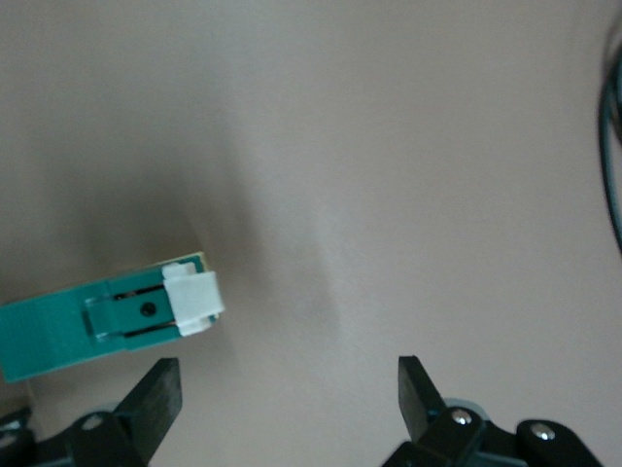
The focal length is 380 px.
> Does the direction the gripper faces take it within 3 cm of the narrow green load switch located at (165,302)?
No.
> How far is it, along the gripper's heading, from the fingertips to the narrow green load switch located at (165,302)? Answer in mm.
48 mm.
